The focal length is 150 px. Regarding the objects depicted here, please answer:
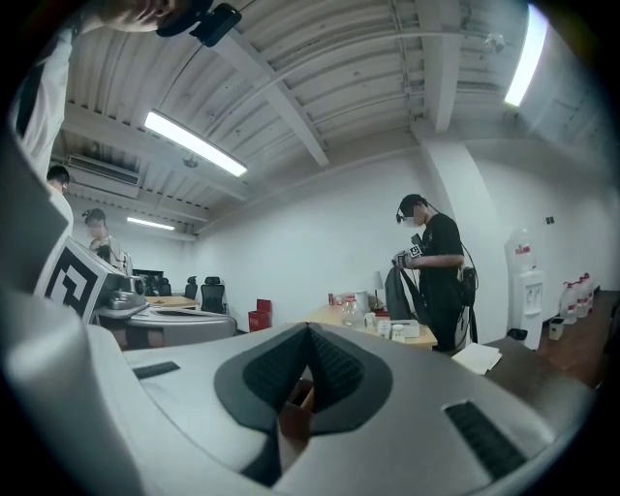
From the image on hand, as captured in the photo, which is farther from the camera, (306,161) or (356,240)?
(306,161)

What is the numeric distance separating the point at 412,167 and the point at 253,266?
2.786m

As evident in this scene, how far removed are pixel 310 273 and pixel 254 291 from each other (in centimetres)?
111.3

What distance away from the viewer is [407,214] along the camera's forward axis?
38.27 inches

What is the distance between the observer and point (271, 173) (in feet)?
7.798

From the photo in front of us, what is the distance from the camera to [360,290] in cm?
161.9

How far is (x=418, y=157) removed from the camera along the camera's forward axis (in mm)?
1442

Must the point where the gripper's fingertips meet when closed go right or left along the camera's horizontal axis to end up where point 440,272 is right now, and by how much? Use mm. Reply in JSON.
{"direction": "right", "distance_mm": 833}

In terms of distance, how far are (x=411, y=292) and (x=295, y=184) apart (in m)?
2.013

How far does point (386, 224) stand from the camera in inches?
62.25

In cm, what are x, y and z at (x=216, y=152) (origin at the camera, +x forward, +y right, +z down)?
(114.7, -90.5, -91.7)

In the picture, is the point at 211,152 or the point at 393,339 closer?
the point at 393,339

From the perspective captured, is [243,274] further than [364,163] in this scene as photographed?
Yes

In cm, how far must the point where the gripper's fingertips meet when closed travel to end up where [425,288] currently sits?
107.7

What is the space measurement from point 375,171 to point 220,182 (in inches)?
89.79

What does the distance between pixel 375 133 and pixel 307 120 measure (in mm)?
995

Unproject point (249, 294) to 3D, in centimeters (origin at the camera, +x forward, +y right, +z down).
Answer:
(239.0, -104.3, 85.5)

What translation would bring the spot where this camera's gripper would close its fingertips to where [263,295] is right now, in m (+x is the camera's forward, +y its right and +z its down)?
(2.144, -0.740, 0.755)

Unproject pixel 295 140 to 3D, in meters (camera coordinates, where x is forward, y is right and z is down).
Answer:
(1.757, -0.180, -1.450)

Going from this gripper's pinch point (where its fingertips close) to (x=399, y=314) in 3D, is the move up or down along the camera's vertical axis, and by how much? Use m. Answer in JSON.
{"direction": "down", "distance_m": 0.380}

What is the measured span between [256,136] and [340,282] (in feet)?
7.128

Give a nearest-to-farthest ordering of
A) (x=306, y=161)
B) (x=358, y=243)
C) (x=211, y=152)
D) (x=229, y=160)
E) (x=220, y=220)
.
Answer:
(x=211, y=152), (x=229, y=160), (x=358, y=243), (x=306, y=161), (x=220, y=220)

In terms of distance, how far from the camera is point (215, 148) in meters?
1.104

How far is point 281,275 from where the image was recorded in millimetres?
2131

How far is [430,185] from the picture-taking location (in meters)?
1.369

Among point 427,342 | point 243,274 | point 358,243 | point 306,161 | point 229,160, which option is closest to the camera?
point 427,342

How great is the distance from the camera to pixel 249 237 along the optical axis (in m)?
2.537
